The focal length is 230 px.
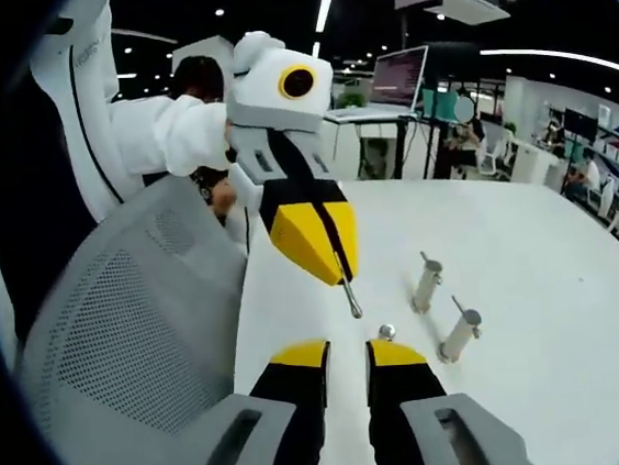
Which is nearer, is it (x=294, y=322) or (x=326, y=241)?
(x=326, y=241)

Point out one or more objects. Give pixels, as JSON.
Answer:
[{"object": "held cotter pin", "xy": [349, 292]}]

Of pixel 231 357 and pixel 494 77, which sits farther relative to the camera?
pixel 494 77

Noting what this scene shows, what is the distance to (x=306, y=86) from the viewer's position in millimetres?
146

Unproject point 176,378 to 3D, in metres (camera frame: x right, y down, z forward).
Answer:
(-0.129, 0.132, 0.160)

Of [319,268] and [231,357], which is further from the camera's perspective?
[231,357]

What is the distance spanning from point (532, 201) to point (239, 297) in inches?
33.19

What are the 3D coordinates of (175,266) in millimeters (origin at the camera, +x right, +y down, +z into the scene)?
(-149, 36, 225)

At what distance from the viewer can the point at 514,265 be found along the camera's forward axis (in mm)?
277

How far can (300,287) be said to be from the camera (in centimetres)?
29.4

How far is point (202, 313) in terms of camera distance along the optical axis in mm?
236

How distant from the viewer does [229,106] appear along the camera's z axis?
0.500 ft

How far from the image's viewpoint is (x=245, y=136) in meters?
0.155

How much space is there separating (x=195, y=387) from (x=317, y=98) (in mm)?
280

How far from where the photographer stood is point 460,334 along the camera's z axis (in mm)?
159

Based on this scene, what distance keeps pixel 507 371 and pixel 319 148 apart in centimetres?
29.2

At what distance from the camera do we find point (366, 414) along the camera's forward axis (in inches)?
5.94

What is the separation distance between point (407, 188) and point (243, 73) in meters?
0.507
